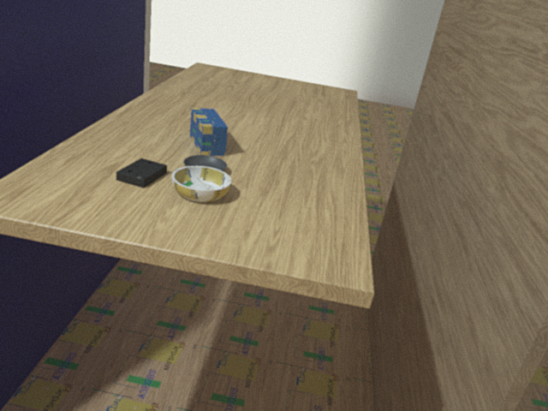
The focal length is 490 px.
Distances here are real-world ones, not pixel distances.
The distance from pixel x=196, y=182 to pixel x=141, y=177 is 10 centimeters.
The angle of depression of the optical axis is 26 degrees.
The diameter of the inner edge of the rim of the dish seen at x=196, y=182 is 9 centimeters.
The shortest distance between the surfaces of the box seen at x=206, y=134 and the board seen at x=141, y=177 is 12 centimeters.
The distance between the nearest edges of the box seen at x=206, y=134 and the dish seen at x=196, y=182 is 12 centimeters.
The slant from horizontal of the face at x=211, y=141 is 90 degrees.
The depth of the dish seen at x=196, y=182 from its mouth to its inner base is 3 centimeters.
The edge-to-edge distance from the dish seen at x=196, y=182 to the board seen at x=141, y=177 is 4 centimeters.
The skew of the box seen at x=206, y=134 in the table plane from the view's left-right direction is 70 degrees.
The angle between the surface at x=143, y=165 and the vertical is 90 degrees.
